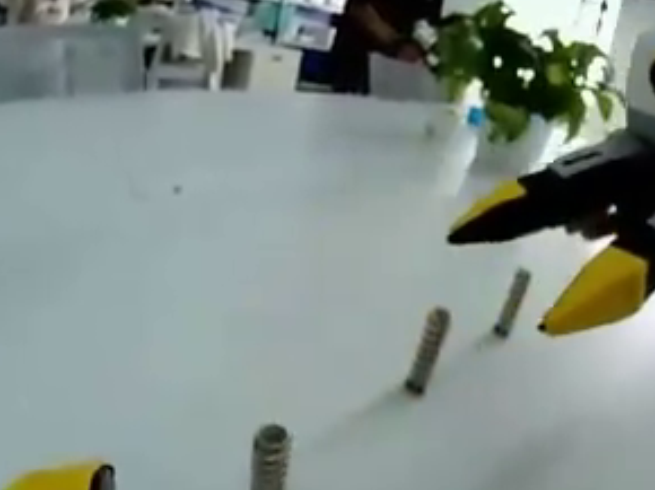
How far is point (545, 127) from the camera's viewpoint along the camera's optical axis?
81.2 centimetres

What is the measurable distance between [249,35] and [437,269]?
4.068 m

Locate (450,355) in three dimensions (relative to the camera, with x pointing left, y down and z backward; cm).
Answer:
(-8.5, 7.8, -32.3)

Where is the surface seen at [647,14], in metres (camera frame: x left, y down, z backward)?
(-3.412, -2.620, -3.970)

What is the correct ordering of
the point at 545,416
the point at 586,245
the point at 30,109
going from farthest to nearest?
the point at 30,109 → the point at 586,245 → the point at 545,416

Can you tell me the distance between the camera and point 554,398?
29.0 centimetres

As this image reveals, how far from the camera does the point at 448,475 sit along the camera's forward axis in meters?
0.225

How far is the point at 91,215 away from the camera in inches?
16.89

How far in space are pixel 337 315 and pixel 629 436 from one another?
227 mm

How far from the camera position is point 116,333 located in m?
0.287

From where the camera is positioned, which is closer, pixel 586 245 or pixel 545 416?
pixel 545 416

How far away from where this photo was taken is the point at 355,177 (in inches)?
26.32

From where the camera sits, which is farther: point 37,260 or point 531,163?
point 531,163

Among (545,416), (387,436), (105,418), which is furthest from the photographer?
(545,416)

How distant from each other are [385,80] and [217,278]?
1.296m

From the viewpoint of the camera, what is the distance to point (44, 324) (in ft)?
0.910

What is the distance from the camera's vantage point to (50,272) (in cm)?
33.3

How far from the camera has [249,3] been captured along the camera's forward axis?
4.452 metres

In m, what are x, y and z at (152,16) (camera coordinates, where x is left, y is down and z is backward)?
(1.181, -1.458, -2.717)

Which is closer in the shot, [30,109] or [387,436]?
[387,436]

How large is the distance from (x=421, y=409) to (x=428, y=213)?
1.151ft

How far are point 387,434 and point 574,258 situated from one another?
15.76 inches

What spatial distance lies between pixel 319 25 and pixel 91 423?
5.272 m
